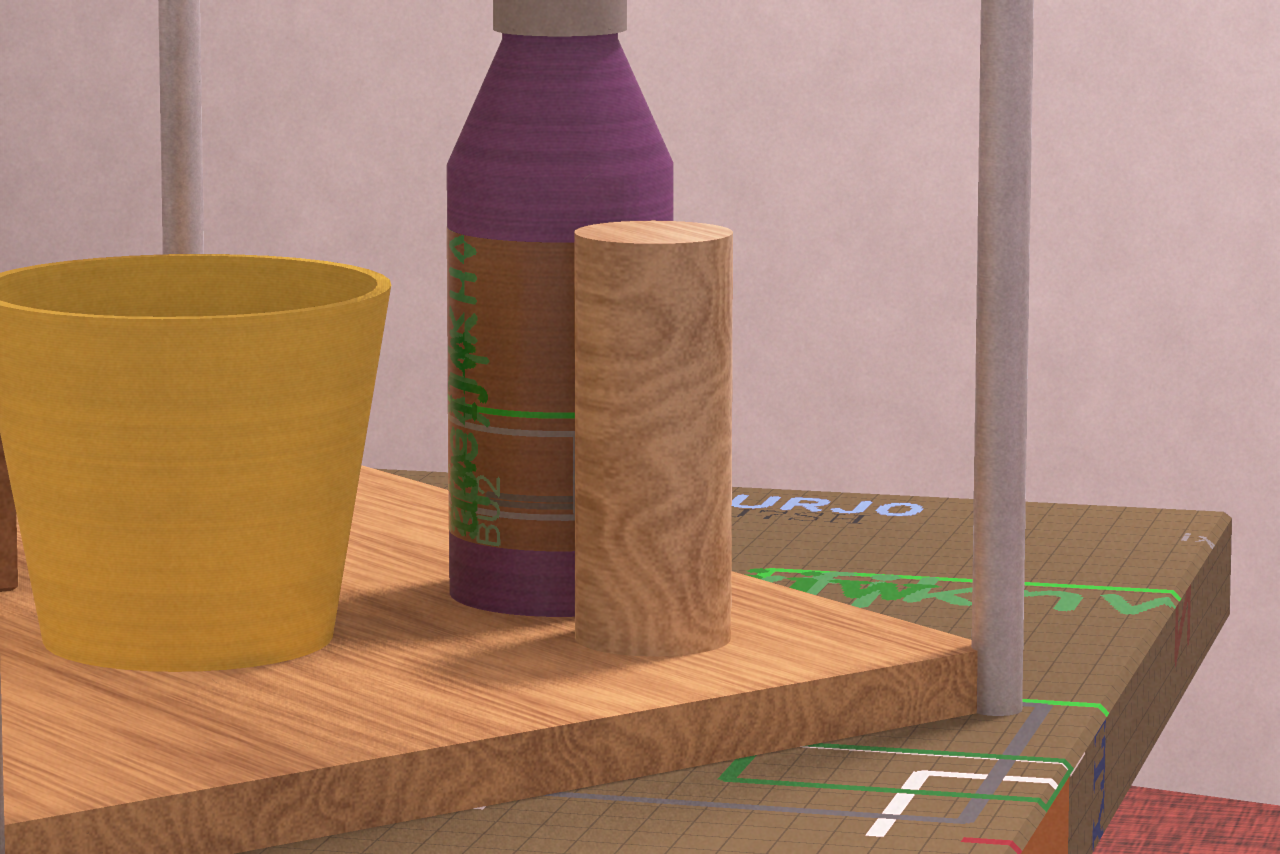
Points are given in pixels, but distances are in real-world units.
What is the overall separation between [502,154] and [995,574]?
0.469ft

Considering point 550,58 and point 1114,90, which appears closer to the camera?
point 550,58

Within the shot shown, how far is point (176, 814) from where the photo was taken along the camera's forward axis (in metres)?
0.910

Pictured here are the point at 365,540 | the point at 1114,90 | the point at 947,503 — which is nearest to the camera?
the point at 365,540

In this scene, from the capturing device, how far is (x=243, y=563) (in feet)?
3.286

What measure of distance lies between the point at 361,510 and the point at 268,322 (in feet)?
0.634

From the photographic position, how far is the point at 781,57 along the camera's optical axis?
136.25 inches

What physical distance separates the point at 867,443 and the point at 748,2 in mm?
335

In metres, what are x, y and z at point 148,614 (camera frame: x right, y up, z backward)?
(-0.104, -0.040, -1.003)

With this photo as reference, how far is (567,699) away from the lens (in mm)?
983

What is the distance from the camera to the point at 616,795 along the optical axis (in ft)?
3.156

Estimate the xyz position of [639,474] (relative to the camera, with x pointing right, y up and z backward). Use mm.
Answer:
(0, -10, -1014)

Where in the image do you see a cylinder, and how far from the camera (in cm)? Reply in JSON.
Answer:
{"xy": [653, 437], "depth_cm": 101.2}

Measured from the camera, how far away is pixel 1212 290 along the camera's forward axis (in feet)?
10.923

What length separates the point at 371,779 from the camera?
0.936 meters

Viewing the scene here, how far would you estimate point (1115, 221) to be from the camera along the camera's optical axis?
11.011 ft

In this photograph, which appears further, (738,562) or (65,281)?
(738,562)

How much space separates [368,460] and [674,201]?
34.9 cm
